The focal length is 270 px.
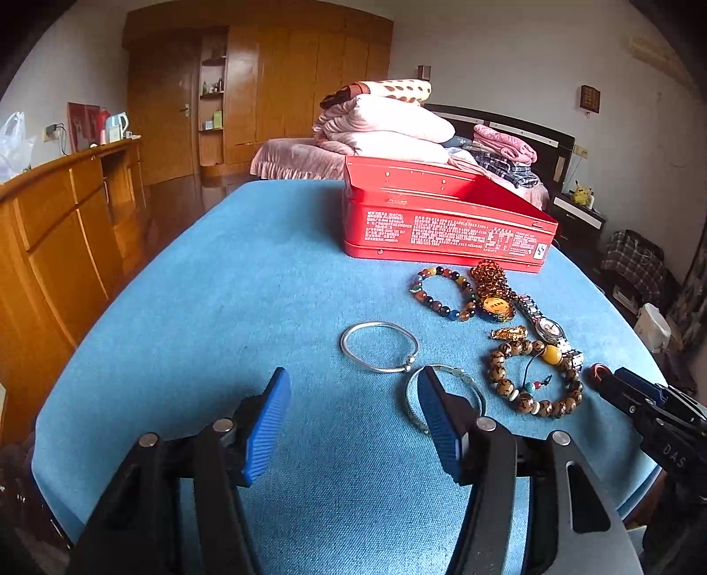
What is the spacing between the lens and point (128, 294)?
0.602 ft

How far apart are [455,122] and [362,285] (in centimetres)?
324.8

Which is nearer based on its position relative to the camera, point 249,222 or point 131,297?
point 131,297

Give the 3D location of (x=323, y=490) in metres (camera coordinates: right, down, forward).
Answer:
(-0.013, 0.083, 0.098)

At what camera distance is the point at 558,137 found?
1580 mm

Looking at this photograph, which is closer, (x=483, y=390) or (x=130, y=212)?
(x=483, y=390)

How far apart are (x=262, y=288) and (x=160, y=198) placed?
118.44 inches

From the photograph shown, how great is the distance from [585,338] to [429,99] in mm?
3609

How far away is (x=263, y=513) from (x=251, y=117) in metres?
3.583

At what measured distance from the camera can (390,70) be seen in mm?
2876

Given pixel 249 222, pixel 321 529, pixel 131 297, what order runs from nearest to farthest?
pixel 321 529 → pixel 131 297 → pixel 249 222

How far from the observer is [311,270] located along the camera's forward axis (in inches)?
9.22

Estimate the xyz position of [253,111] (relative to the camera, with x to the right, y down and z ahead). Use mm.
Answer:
(-1203, -2285, 2516)

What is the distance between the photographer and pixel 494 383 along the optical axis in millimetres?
150

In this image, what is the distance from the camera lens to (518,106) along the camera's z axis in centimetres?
178.3

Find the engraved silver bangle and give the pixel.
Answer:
[459,373]

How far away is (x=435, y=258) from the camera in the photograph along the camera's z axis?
0.262 meters

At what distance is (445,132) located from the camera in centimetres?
124.1
